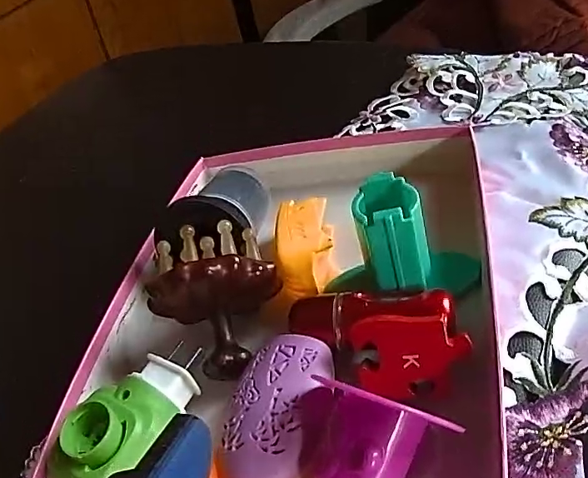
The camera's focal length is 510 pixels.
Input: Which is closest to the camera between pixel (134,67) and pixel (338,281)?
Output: The closer one is pixel (338,281).
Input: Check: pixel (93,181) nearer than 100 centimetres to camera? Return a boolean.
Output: True
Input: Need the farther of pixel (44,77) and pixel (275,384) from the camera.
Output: Pixel (44,77) is farther.
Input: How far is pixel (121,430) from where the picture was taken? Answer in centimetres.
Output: 18.6 centimetres.
